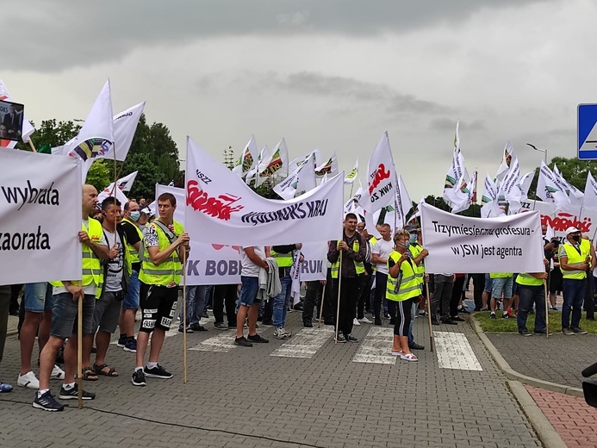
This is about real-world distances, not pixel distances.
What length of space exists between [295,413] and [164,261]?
87.3 inches

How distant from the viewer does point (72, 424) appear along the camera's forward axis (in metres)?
5.48

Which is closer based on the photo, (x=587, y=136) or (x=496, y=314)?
(x=587, y=136)

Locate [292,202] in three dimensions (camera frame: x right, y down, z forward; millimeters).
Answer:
(-87, -318, 9258)

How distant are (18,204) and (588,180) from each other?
14650 mm

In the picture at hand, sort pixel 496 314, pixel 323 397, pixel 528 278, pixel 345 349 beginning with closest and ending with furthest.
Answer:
pixel 323 397, pixel 345 349, pixel 528 278, pixel 496 314

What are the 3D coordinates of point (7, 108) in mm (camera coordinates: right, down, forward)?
(-2572, -1016, 5648)

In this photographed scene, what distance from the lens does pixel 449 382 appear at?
7687mm

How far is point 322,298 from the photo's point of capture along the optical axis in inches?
478

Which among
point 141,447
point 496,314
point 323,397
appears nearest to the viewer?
point 141,447

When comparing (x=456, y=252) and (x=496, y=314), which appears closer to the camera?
(x=456, y=252)

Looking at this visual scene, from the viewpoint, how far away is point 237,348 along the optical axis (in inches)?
376

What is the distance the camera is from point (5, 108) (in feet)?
18.5

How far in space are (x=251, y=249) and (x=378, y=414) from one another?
4235mm

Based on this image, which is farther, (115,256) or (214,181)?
(214,181)

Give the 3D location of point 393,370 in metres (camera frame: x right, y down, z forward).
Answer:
(1.24, 1.90, 8.34)

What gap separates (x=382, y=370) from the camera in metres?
8.27

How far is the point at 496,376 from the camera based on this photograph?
26.9ft

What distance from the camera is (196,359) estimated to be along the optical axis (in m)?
8.66

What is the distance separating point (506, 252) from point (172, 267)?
6.27 m

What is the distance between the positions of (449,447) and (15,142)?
5363 millimetres

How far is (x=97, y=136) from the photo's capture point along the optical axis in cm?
720

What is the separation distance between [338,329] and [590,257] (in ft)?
17.6
